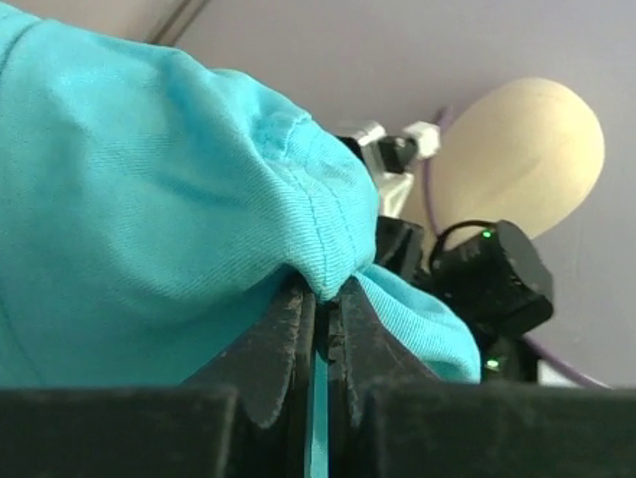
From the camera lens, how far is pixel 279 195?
12.5cm

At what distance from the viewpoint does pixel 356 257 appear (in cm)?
13.1

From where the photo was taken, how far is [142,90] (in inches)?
5.56

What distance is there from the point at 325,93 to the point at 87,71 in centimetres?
70.0

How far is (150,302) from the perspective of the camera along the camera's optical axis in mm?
129

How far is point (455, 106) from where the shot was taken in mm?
758

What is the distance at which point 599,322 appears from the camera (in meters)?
0.799

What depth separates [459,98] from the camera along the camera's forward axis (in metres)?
0.753

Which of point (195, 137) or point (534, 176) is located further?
point (534, 176)

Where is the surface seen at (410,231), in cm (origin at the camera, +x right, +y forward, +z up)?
(5.1, 34.6, 0.4)

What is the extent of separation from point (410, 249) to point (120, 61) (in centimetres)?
23.2

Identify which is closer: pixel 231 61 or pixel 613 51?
pixel 613 51

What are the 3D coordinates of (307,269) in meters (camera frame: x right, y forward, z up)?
(-0.002, 0.122, -0.006)

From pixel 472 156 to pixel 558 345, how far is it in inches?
14.43

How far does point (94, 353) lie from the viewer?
0.137 m

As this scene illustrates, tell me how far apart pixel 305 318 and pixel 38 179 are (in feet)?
0.215

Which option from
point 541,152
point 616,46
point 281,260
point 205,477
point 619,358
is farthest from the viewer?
point 619,358

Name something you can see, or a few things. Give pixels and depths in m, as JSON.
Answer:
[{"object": "cream head-shaped form", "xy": [515, 155], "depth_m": 0.580}, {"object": "teal bucket hat", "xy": [3, 191], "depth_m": 0.128}]
